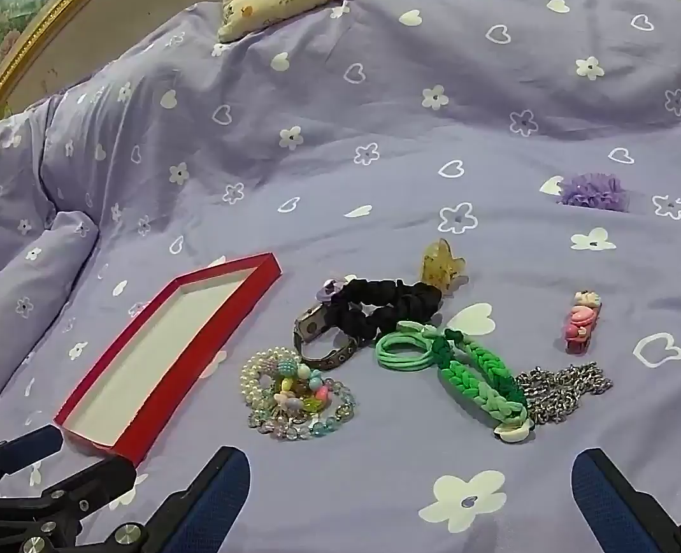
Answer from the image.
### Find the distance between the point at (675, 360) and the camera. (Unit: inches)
6.5 inches from the camera.

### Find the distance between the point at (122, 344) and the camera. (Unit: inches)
18.9 inches from the camera.

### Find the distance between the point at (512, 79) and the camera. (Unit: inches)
19.2 inches from the camera.

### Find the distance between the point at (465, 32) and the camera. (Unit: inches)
20.0 inches from the camera.

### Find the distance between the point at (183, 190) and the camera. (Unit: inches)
28.1 inches from the camera.

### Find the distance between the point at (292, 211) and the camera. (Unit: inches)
22.8 inches from the camera.

